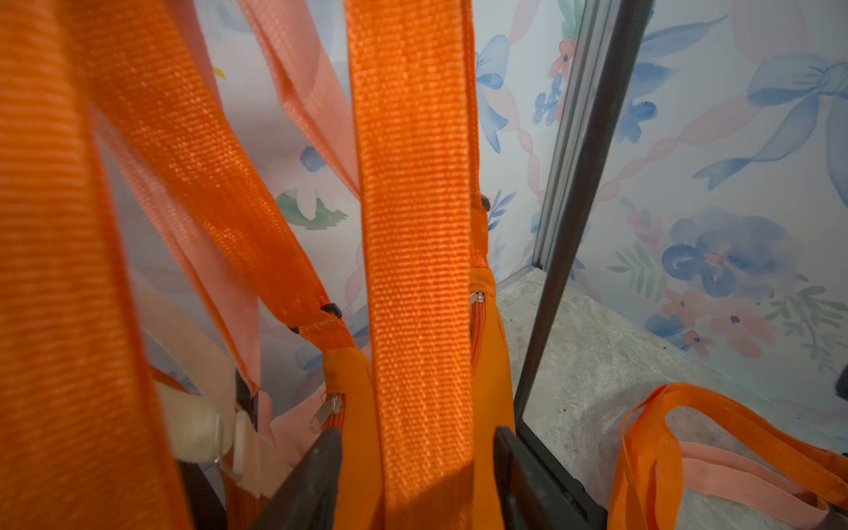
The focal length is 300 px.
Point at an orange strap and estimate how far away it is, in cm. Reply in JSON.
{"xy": [407, 43], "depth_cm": 6.2}
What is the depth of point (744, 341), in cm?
48.3
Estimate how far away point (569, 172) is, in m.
0.60
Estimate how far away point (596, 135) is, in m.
0.20
